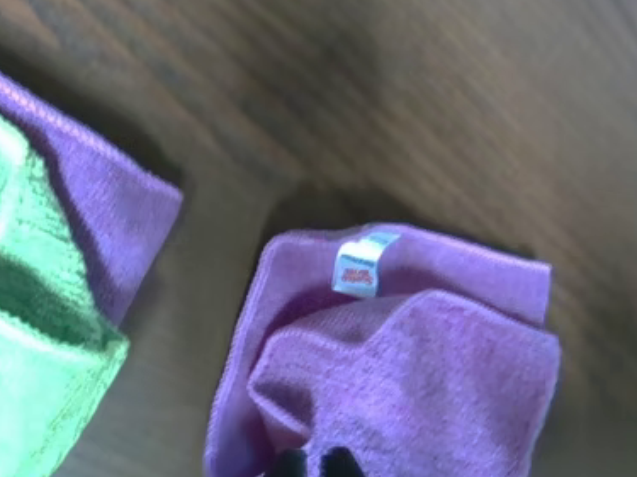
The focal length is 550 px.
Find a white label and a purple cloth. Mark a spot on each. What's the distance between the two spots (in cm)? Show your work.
White label: at (359, 252), depth ~ 24.5 cm
Purple cloth: at (405, 375), depth ~ 25.1 cm
Difference in the image plane ~ 6.0 cm
Depth difference = 25.1 - 24.5 = 0.6 cm
Total distance = sqrt(difference in the image plane**2 + depth difference**2) = sqrt(6.0**2 + 0.6**2) = 6.0 cm
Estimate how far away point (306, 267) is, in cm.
23.6
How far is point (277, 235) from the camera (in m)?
0.231
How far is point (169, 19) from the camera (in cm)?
22.6
